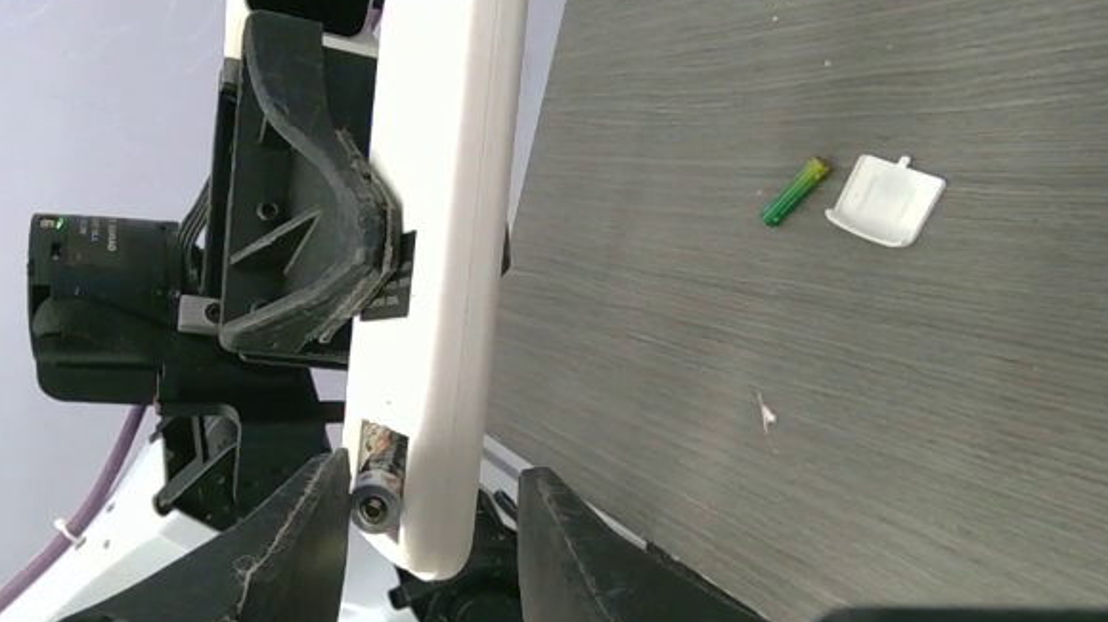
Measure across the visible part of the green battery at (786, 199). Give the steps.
Actual size ≈ 4.2 cm
Opposite edges: (764, 222), (824, 161)
Size in pixels = √((824 - 764)² + (222 - 161)²) = 86 px
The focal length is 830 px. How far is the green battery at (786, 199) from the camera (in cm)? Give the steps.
Distance = focal length · actual size / size in pixels = 830 · 4.2 / 86 = 40.5 cm
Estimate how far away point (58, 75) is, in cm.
60.6
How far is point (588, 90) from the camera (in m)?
0.63
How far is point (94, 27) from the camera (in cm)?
60.7
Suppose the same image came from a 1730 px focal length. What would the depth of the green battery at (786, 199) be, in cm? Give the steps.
Distance = focal length · actual size / size in pixels = 1730 · 4.2 / 86 = 84.5 cm
